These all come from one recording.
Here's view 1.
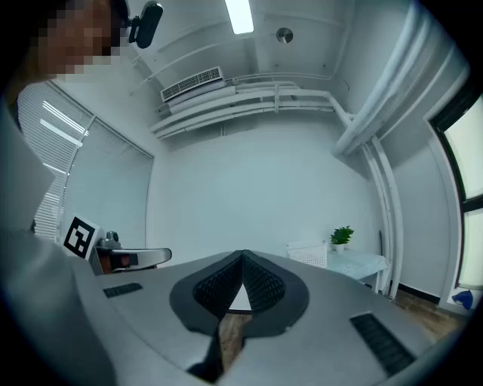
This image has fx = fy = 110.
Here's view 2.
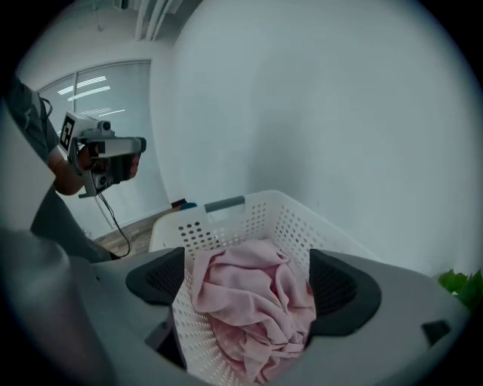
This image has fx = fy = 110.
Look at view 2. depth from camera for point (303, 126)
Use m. 0.28
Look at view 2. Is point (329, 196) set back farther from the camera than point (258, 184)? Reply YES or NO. NO
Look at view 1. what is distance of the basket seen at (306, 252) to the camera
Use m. 0.82
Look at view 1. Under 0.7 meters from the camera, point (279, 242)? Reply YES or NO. NO
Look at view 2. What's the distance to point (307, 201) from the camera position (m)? 0.34
